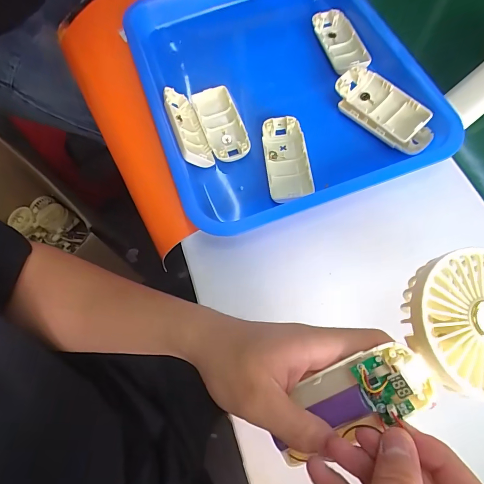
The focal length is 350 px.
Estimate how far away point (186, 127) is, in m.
0.388
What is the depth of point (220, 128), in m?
0.405
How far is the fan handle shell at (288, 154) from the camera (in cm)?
38.1
